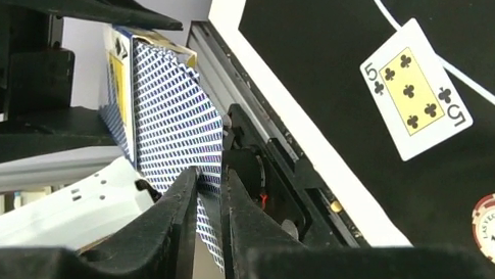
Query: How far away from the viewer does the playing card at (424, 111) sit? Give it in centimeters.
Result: 28.5cm
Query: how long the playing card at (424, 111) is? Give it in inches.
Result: 3.4in
